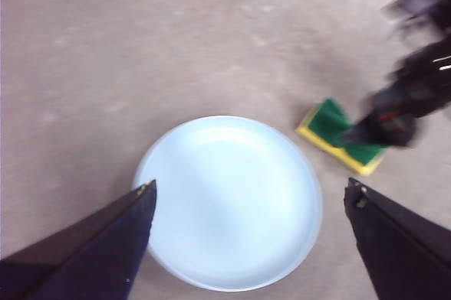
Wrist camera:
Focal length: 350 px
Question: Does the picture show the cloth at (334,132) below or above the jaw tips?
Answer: above

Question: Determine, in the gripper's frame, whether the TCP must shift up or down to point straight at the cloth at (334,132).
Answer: down

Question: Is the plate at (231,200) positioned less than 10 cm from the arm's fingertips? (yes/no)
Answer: no

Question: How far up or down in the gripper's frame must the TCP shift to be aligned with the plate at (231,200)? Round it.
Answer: down 16 cm

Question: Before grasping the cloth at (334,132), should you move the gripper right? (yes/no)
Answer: yes

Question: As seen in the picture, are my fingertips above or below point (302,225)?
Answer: above

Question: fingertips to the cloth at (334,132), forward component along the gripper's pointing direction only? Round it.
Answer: 31 cm

